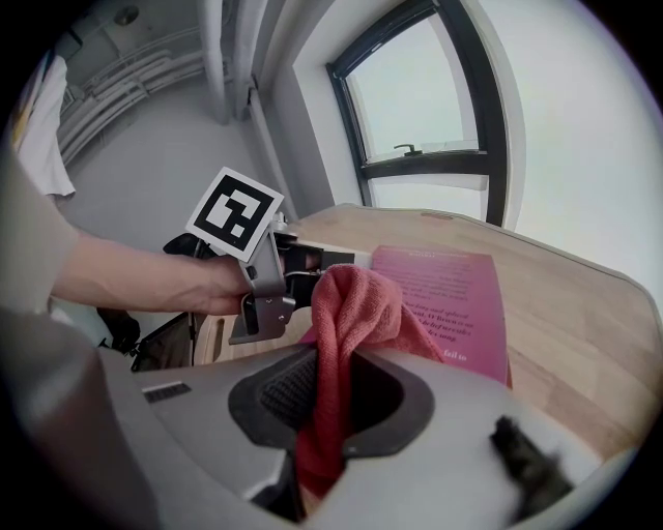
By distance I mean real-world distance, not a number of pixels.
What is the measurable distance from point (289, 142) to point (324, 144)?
1.963 ft

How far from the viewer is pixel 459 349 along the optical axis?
87 mm

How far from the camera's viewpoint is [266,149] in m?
1.235

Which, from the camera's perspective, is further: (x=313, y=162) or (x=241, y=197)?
(x=313, y=162)

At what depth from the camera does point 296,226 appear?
2.675ft

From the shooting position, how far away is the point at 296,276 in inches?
6.35

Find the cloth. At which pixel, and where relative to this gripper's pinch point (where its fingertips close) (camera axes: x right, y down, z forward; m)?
(352, 305), offset (0.018, -0.027, -0.009)

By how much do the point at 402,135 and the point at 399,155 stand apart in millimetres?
130

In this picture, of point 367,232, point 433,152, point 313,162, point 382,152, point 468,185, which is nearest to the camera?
point 367,232

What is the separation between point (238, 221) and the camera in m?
0.113

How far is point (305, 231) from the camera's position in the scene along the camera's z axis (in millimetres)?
685

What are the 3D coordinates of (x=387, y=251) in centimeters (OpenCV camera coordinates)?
(7.8, -2.0, 22.3)

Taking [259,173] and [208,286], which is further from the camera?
[259,173]

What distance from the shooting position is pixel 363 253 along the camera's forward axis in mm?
179

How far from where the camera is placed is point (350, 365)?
86 mm

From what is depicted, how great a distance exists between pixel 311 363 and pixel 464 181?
0.930 m

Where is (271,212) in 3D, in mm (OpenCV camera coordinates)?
(-53, -43, 122)

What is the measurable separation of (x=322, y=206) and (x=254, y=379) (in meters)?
1.408
